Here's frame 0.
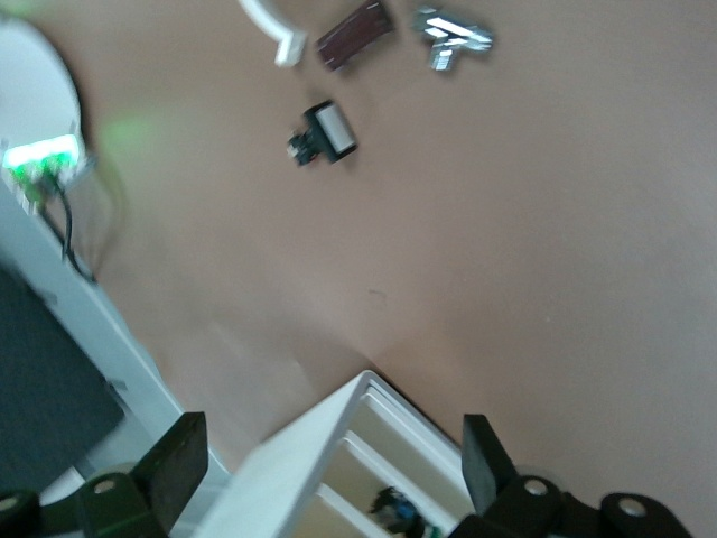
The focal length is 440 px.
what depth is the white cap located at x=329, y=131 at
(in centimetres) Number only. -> 38.0
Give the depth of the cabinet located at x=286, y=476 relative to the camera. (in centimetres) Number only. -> 46.8
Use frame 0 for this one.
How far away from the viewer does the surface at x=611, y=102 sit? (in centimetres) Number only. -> 30.7
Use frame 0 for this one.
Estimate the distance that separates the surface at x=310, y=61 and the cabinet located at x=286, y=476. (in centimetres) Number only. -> 41.9
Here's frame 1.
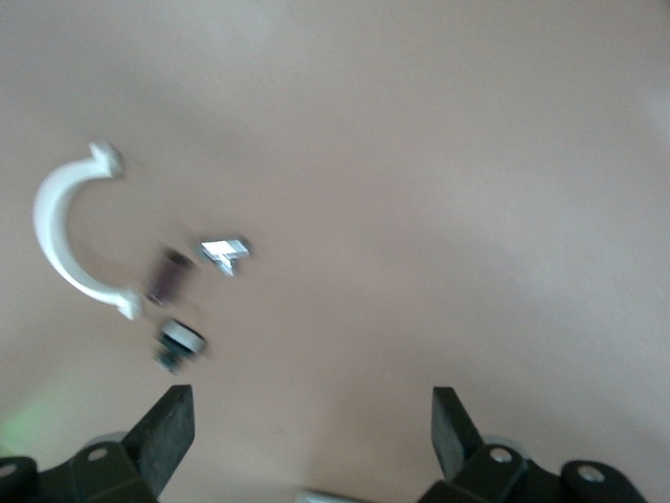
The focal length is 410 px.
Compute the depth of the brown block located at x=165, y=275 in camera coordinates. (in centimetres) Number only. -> 47.6
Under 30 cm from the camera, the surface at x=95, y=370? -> Nope
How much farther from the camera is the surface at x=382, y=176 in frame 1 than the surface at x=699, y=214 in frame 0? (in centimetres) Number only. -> 13.6
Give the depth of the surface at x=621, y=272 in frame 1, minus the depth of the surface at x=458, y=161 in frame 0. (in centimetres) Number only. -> 10.2
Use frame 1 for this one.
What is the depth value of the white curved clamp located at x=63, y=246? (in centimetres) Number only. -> 48.6
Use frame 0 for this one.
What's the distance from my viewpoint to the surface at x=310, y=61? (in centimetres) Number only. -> 38.3
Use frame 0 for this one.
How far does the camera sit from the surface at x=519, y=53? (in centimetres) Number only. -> 31.5
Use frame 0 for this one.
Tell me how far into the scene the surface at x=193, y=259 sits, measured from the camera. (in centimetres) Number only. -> 58.3
